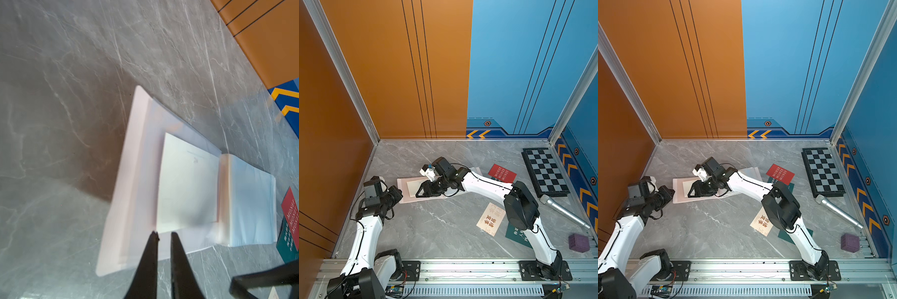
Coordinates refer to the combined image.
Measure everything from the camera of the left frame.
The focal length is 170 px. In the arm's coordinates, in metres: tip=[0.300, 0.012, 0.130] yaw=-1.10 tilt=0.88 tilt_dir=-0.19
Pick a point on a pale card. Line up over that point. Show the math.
Pale card: at (187, 181)
Spot straight below the gripper: (103, 212)
Error right in the picture ≈ 0.120 m
Error up in the picture ≈ 0.031 m
Picture right, in the arm's axes = (cos(yaw), sin(yaw)) = (cos(-1.10), sin(-1.10)) = (0.454, -0.891)
Picture up, in the arm's axes = (-sin(yaw), cos(yaw)) = (0.891, 0.454)
Move = error right * picture right + error up * picture up = 0.120 * (0.454, -0.891) + 0.031 * (0.891, 0.454) = (0.082, -0.093) m
New position = tip + move = (0.300, 0.012) + (0.082, -0.093) = (0.382, -0.081) m
Length of the move = sqrt(0.082^2 + (-0.093)^2) = 0.124 m
Lined up already (within 0.02 m)? 0.124 >= 0.02, so no
